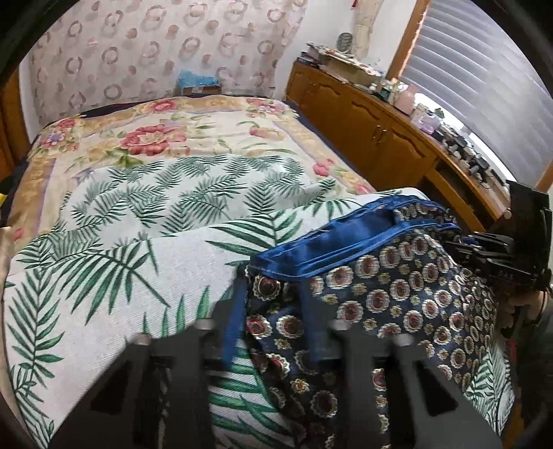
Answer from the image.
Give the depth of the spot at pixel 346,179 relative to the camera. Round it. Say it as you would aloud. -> thirty inches
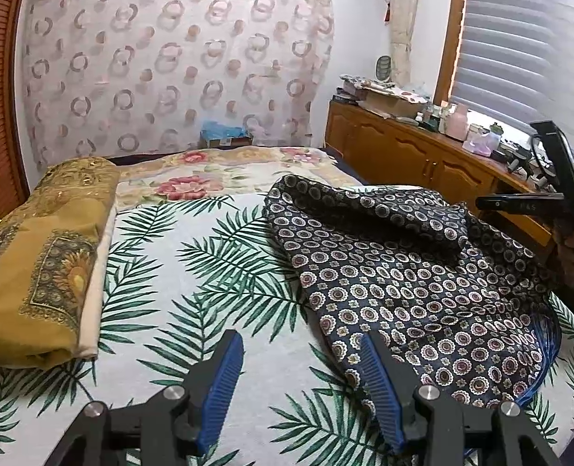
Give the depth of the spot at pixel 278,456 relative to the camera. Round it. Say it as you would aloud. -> five inches
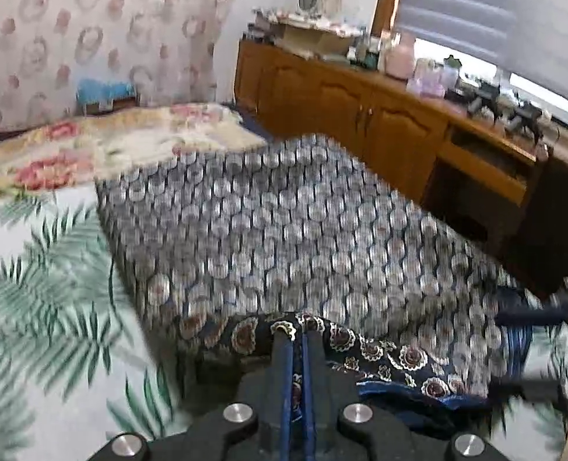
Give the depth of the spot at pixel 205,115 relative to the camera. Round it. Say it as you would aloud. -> fifty-five inches
